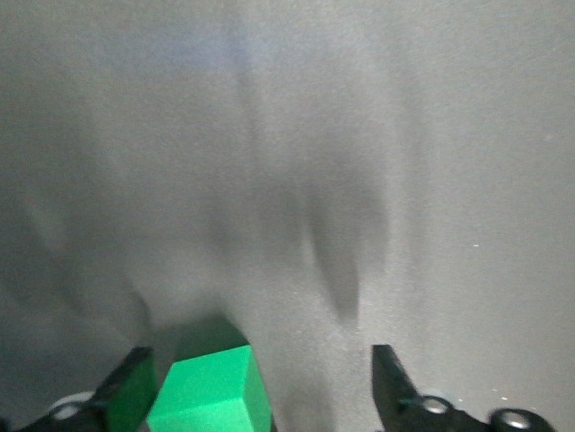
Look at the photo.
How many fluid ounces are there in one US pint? There are 16 US fluid ounces in one US pint.
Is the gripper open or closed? The gripper is open.
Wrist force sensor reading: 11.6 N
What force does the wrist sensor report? The wrist sensor reports a force of 11.6 N.
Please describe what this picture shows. The picture shows a bright green block near the black fingers of a gripper, above a plain grey surface marked by soft shadows.
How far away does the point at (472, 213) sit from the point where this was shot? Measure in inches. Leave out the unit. 6.2
